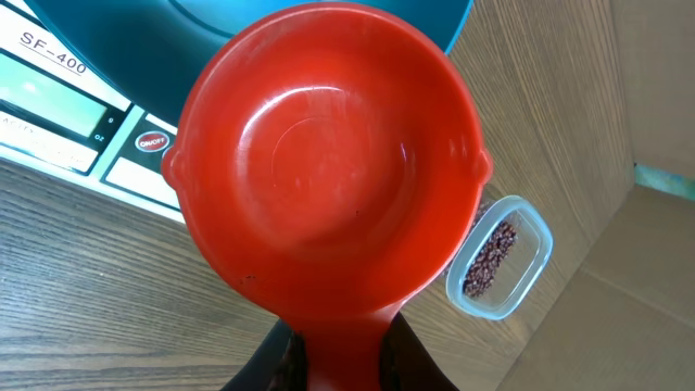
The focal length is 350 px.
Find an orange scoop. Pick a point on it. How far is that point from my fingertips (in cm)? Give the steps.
Where the fingertips would meet: at (345, 321), depth ≈ 9.5 cm
Orange scoop: at (329, 163), depth ≈ 9.9 cm
Forward = object depth - fingertip depth = 9.9 - 9.5 = 0.4 cm
Right of the fingertips ≈ -0.4 cm
Down from the fingertips ≈ -4.3 cm
Straight-line distance = sqrt(forward^2 + right^2 + down^2) = sqrt(0.4^2 + (-0.4)^2 + (-4.3)^2) = 4.3 cm
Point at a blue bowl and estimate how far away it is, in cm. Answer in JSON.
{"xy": [146, 42], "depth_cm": 14.4}
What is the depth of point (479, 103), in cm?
35.1
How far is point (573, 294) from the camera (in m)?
0.72
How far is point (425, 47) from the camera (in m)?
0.08
